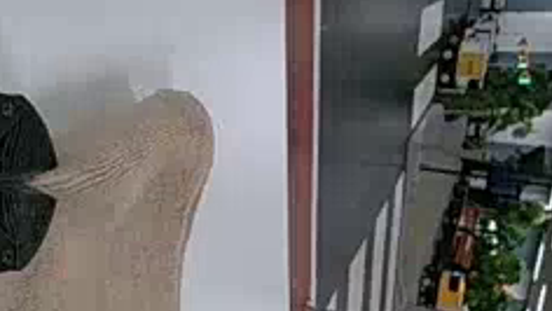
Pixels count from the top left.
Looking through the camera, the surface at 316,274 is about 3.74 m away.
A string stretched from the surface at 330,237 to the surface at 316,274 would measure 0.35 m.
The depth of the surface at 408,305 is 8.14 m.
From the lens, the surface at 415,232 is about 7.92 m away.
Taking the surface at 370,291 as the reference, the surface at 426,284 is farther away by 3.80 m.
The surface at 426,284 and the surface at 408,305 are 1.38 m apart.
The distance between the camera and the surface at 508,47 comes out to 13.94 m.
